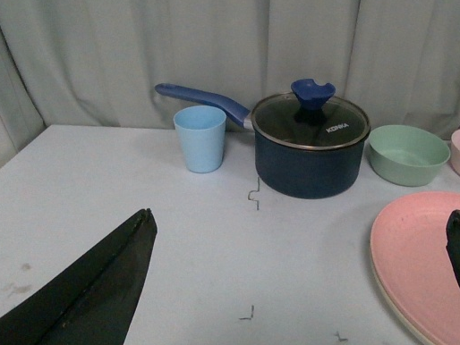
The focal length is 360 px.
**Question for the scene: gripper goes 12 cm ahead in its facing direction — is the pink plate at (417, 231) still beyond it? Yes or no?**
Yes

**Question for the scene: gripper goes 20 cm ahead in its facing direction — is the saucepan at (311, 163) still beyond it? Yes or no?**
Yes

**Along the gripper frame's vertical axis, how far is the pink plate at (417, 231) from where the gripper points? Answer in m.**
Move 0.252 m down.

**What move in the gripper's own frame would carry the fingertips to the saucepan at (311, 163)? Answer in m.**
Go 0.058 m right, 0.193 m down and 0.310 m forward.

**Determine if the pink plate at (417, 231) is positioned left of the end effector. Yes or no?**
No

